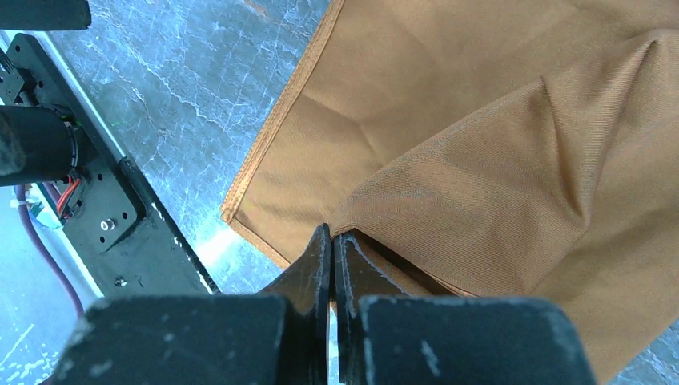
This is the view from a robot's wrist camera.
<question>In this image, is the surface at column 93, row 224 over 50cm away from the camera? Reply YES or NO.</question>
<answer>NO.</answer>
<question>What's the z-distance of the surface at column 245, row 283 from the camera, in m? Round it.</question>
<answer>It's roughly 0.27m from the lens.</answer>
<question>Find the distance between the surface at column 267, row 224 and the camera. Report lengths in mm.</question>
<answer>Close to 252mm.</answer>
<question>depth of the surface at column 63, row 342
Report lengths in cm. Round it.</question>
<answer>That's 36cm.</answer>
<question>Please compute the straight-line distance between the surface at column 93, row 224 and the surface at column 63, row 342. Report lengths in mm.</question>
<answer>Roughly 157mm in a straight line.</answer>
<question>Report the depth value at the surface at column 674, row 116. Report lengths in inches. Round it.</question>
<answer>The depth is 6in.</answer>
